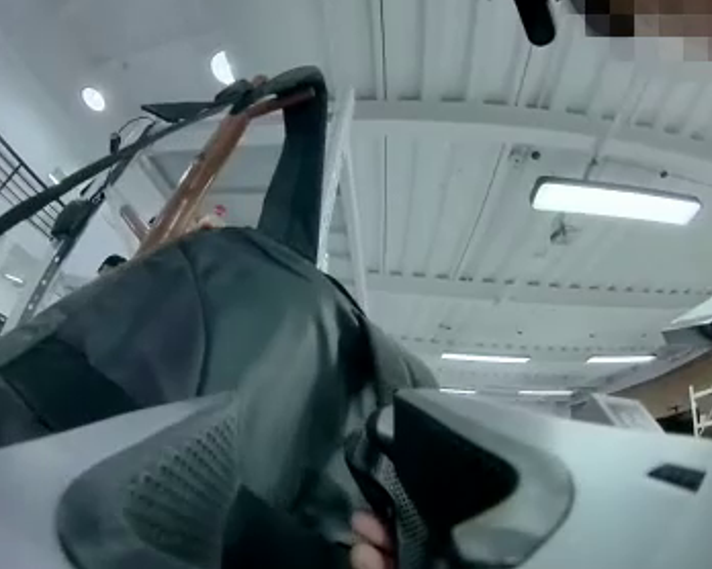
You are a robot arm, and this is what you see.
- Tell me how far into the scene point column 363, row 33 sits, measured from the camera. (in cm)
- 118.1 cm from the camera.
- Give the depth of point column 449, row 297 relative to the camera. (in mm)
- 3130 mm, roughly.
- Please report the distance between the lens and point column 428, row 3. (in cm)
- The camera is 102.6 cm from point column 428, row 3.
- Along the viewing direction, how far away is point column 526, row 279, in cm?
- 296.6 cm, roughly.
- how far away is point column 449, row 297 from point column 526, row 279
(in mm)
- It's about 807 mm.
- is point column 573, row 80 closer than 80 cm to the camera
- No
